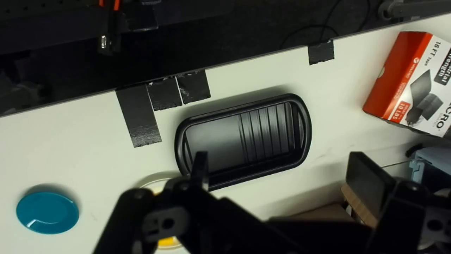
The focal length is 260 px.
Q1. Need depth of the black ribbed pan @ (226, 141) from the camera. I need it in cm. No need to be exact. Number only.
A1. 48

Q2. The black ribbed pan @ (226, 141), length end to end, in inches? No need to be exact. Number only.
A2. 10

